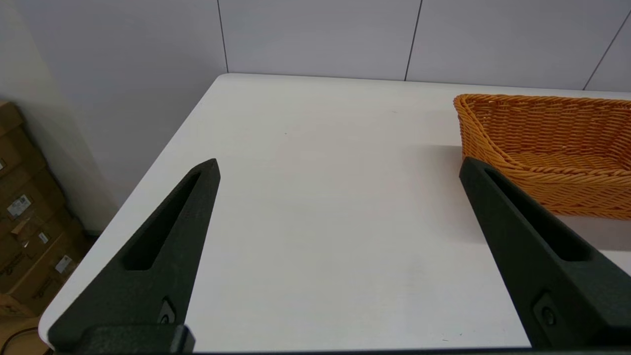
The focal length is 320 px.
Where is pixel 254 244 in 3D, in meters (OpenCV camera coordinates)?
(-0.067, 0.074, 0.355)

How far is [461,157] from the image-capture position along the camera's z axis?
0.511 m

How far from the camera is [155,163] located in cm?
45.3

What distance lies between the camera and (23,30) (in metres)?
0.631

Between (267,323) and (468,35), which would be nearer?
(267,323)

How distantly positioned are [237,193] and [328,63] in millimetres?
414

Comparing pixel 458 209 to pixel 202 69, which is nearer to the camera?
pixel 458 209

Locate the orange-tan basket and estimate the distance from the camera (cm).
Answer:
(550, 148), 52.1 cm

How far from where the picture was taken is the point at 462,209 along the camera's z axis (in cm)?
41.5

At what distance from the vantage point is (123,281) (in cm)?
6.9

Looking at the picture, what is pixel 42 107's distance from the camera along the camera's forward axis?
0.737 metres

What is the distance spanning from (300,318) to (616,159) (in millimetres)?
574

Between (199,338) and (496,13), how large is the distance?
747 mm

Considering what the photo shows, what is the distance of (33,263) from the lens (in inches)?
29.82

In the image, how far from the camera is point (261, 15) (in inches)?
24.99

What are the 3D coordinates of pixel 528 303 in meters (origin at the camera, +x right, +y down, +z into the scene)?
(0.056, 0.033, 0.082)

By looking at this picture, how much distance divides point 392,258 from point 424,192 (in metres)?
0.127
